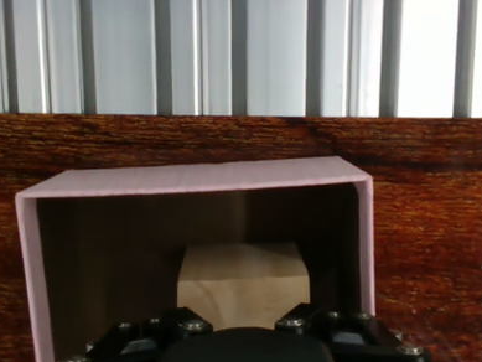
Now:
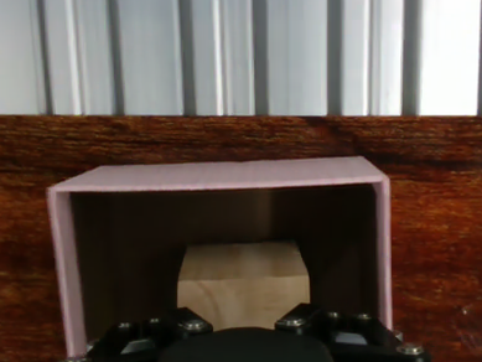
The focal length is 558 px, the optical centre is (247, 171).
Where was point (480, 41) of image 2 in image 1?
[456, 44]
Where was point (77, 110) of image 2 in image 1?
[43, 109]
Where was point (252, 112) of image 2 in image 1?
[230, 112]
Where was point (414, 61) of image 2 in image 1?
[392, 63]
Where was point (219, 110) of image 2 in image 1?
[196, 110]
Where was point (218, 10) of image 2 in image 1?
[195, 6]
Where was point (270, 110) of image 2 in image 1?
[249, 111]
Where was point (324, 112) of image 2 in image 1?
[303, 112]
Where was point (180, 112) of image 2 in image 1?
[154, 111]
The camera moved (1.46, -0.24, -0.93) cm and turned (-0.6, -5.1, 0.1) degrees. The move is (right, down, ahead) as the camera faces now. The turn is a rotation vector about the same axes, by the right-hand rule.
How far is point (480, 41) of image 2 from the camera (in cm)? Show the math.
In image 1: (456, 44)
Lens distortion: small
Corrected for the turn = (456, 44) rotated by (0.6, 5.1, -0.1) degrees = (515, 32)
Parallax in x = 515 − 480 = 35 px
Pixels from centre = 515 − 247 = 268 px
Depth = (focal length × move right − pixels from centre × move ahead) / parallax = (558 × 1.46 − 268 × (-0.93)) / 35 = (814.68 − (-249.24)) / 35 = 1063.92 / 35 = 30.4 cm
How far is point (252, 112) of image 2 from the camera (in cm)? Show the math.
In image 1: (230, 112)
Lens distortion: small
Corrected for the turn = (230, 112) rotated by (0.6, 5.1, -0.1) degrees = (280, 106)
Parallax in x = 280 − 252 = 28 px
Pixels from centre = 280 − 247 = 33 px
Depth = (focal length × move right − pixels from centre × move ahead) / parallax = (558 × 1.46 − 33 × (-0.93)) / 28 = (814.68 − (-30.69)) / 28 = 845.37 / 28 = 30.2 cm
